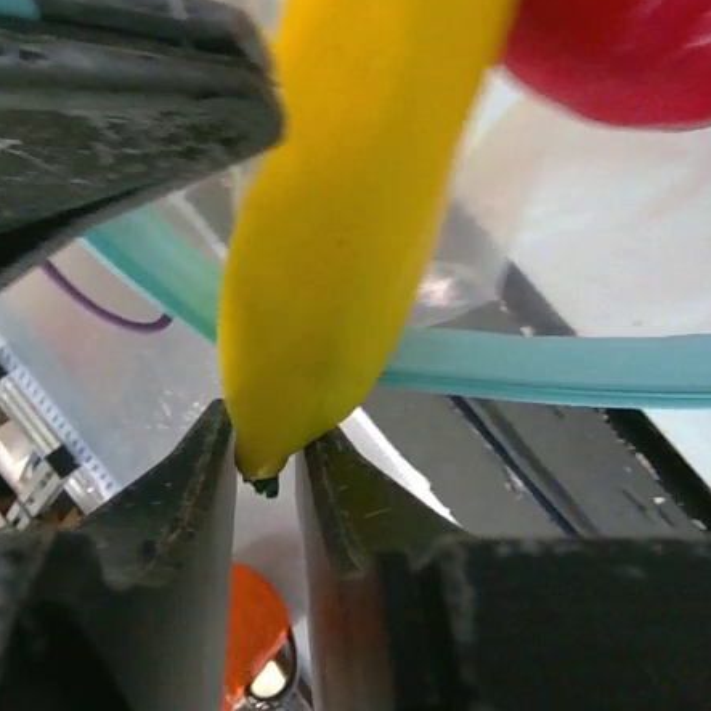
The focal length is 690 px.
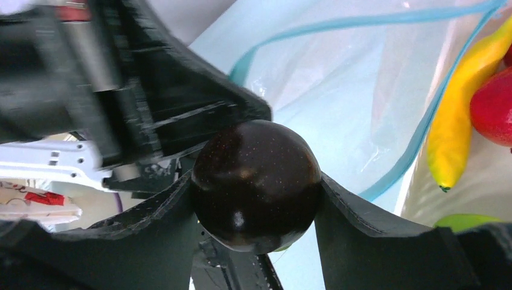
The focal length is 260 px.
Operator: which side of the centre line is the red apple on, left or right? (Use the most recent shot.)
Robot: right
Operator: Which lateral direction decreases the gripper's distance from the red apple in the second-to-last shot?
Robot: right
